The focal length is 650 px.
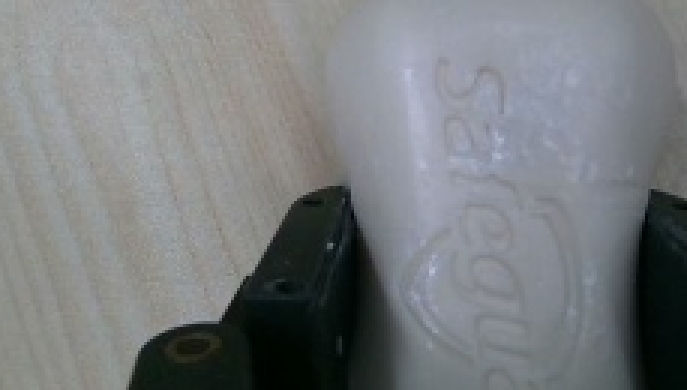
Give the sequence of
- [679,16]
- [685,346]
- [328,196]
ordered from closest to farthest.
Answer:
1. [685,346]
2. [328,196]
3. [679,16]

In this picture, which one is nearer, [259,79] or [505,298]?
[505,298]

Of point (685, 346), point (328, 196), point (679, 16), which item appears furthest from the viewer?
point (679, 16)

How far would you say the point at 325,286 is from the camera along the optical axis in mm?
72

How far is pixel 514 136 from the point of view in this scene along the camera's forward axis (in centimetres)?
7.1

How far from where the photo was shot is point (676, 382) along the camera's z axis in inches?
2.77

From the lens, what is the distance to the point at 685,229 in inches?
2.89

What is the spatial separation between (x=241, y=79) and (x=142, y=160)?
2.3 centimetres

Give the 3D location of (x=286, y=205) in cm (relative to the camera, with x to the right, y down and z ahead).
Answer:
(-1.0, 0.2, 11.8)

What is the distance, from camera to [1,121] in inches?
4.95

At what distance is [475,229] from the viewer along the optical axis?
7.0cm

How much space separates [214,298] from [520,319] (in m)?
0.065

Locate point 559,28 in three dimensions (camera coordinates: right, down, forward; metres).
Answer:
(0.025, -0.019, 0.072)

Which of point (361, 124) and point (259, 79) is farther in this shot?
point (259, 79)

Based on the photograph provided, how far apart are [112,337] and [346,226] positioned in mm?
57

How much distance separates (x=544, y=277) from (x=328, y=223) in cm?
2.8

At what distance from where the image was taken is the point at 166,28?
124mm

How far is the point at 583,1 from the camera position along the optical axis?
7.4 cm

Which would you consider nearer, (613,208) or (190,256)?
(613,208)

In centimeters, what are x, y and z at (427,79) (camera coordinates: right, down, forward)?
(1.0, -1.3, 7.4)

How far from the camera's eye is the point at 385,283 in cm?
7.5

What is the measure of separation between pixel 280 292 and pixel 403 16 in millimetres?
35

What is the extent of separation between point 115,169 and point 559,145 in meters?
0.082
